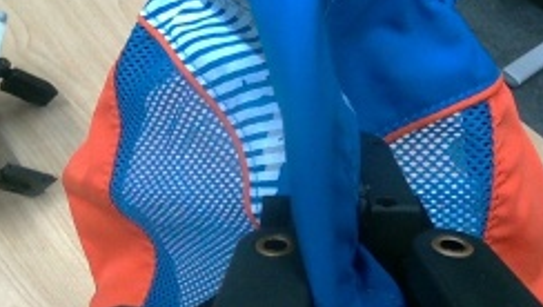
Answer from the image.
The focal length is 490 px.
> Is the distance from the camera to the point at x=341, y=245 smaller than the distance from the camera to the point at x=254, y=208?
Yes.
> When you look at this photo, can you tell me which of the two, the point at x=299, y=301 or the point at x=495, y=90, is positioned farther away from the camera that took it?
The point at x=495, y=90.
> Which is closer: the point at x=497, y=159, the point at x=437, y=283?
The point at x=437, y=283.
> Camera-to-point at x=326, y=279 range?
6.8 cm.
